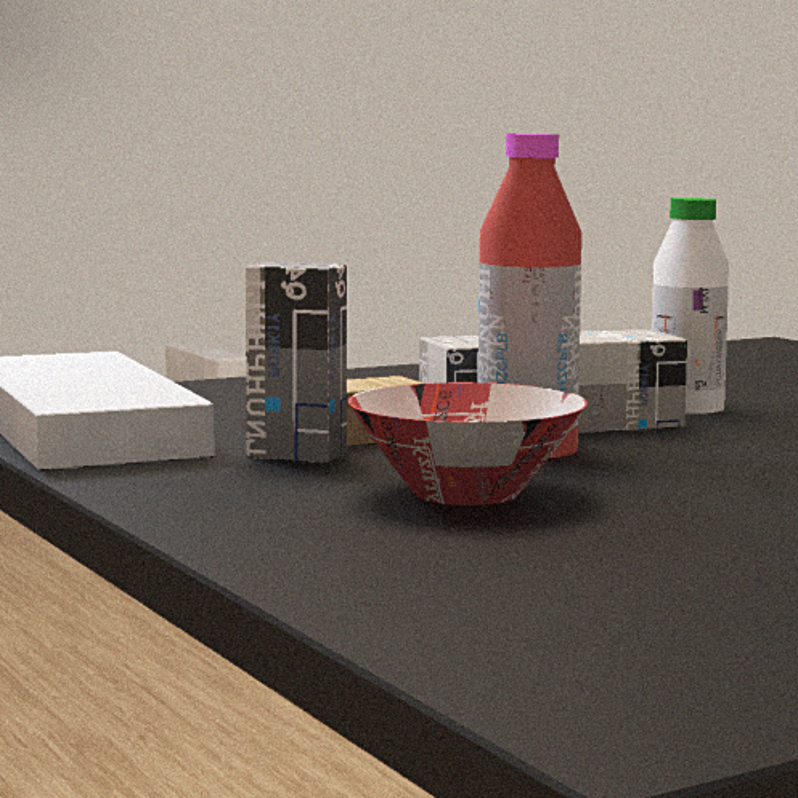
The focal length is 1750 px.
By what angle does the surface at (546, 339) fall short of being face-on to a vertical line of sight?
90°.
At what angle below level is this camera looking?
10°.
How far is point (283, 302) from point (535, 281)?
138 millimetres.
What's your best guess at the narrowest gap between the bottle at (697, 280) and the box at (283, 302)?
246 millimetres.
